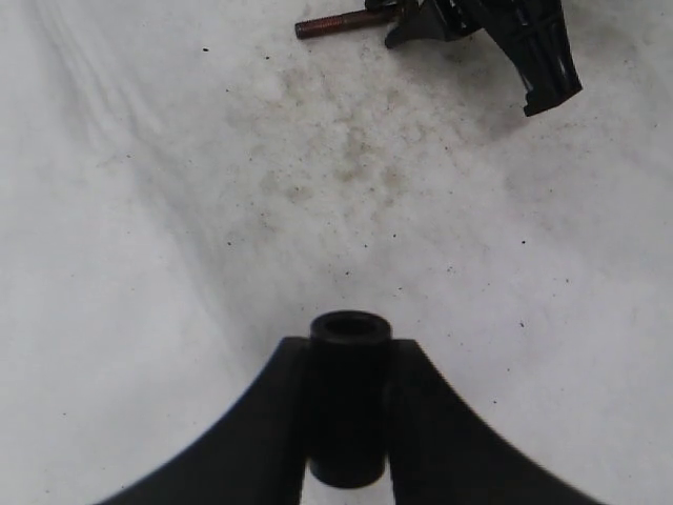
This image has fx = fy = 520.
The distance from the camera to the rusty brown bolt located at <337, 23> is 12.1 inches.
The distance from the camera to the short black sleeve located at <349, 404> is 4.3 inches.
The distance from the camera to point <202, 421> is 9.8 inches.
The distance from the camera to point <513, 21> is 8.7 inches.
